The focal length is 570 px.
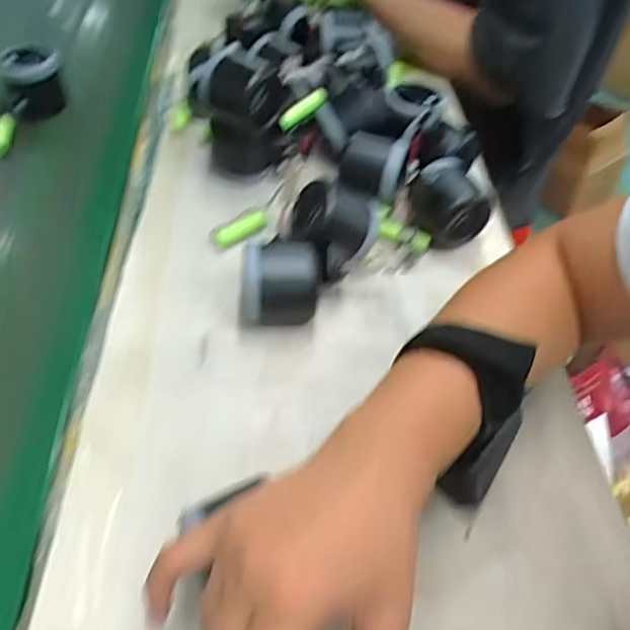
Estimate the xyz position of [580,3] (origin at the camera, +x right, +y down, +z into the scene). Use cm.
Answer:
(25.7, -30.1, 55.2)

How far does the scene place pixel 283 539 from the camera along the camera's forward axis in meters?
0.231

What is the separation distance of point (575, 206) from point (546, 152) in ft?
2.770

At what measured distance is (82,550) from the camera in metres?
0.318

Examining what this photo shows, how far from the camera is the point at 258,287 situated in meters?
0.409

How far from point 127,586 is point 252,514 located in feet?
0.387

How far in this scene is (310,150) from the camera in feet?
1.847

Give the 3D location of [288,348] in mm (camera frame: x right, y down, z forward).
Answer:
(-20, 25, 427)

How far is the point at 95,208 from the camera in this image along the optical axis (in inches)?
30.48

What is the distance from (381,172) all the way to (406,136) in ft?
0.126

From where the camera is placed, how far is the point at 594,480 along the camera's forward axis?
36.7cm

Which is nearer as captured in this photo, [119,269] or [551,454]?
[551,454]

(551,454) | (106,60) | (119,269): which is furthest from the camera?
(106,60)

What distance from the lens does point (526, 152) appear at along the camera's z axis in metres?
0.733

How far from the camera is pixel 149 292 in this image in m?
0.455

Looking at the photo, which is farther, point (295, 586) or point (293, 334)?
point (293, 334)

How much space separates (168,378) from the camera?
40.9cm

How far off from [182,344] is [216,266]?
3.02 inches

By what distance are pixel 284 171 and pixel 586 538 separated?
1.325ft

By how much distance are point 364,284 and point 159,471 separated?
21.3 centimetres

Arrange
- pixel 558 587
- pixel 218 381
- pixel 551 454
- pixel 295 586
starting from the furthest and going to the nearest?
pixel 218 381, pixel 551 454, pixel 558 587, pixel 295 586

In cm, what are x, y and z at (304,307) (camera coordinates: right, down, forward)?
(-0.8, -0.6, 42.2)

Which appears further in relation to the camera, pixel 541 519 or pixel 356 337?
pixel 356 337
